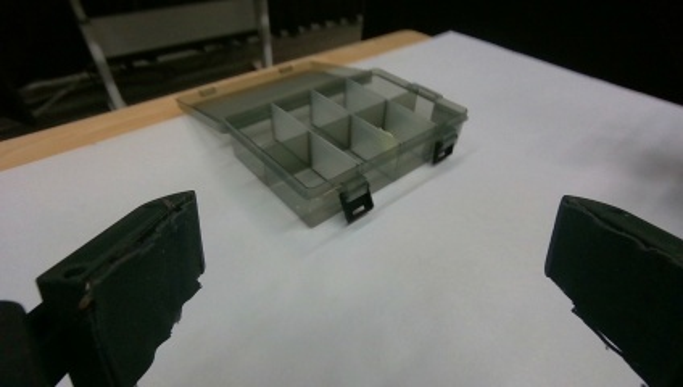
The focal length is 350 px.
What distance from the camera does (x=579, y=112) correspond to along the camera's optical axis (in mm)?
434

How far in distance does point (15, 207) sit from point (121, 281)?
0.305m

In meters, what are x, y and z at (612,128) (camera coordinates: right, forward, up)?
(0.321, 0.411, 0.078)

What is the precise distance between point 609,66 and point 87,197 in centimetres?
79.2

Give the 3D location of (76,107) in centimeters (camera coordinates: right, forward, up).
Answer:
(-121.0, 158.2, 39.5)

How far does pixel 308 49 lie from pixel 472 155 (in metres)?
2.016

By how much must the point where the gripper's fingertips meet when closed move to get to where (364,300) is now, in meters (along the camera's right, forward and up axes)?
(0.006, 0.117, -0.063)

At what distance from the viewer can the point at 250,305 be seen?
224 mm

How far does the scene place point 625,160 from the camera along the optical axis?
14.29 inches

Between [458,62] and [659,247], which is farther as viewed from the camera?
[458,62]

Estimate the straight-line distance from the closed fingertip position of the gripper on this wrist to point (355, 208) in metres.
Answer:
0.159

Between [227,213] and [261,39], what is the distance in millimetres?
1618

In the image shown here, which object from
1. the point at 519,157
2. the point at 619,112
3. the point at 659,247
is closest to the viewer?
the point at 659,247

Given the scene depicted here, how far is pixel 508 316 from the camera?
0.745ft

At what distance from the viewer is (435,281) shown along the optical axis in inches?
9.60

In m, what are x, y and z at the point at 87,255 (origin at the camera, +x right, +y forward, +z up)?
(-0.044, 0.060, -0.011)

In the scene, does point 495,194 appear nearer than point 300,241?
No

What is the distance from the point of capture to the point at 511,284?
0.803ft

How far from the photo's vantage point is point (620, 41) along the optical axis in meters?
0.593

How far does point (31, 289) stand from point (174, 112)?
0.774 ft

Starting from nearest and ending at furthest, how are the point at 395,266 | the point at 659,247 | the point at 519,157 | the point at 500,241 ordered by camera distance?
the point at 659,247 → the point at 395,266 → the point at 500,241 → the point at 519,157

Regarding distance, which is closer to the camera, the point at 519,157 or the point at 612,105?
the point at 519,157

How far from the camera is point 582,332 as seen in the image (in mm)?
221

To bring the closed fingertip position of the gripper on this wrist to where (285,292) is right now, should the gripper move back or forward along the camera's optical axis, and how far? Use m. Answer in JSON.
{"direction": "forward", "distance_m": 0.118}

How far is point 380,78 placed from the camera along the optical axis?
40.7cm

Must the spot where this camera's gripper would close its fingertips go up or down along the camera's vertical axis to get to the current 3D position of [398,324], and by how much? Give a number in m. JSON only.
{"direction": "down", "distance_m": 0.075}

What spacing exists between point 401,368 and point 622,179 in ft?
0.983
